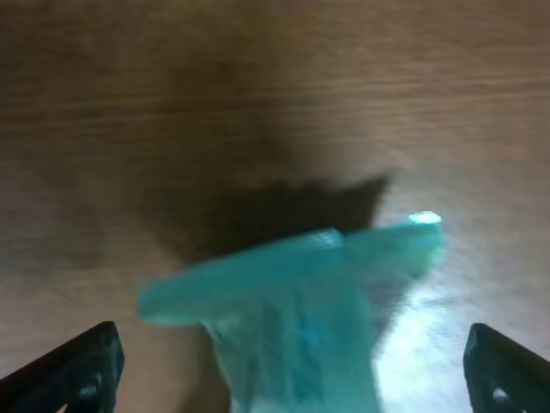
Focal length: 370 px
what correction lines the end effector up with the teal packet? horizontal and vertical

Left 0.2 in; up 0.6 in

